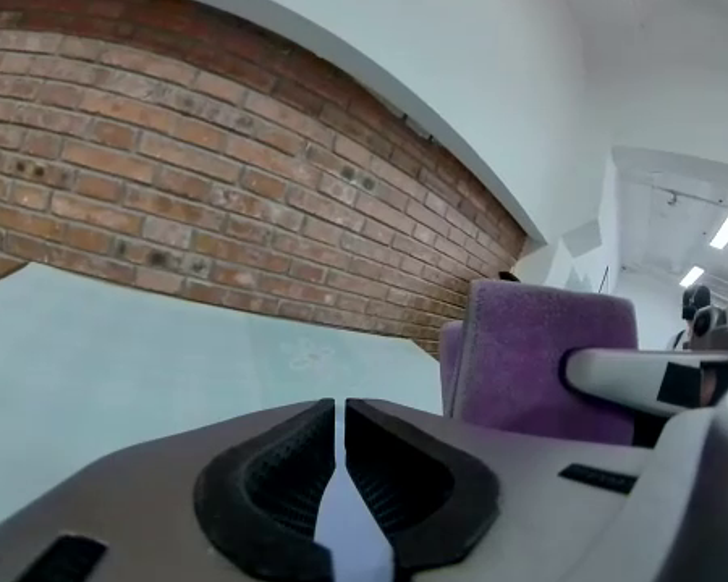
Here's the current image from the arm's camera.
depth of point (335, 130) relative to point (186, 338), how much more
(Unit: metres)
0.174 m
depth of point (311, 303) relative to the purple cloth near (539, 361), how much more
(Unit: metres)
0.567 m
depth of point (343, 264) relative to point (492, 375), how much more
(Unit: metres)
0.579 m
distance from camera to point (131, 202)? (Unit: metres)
0.365 m
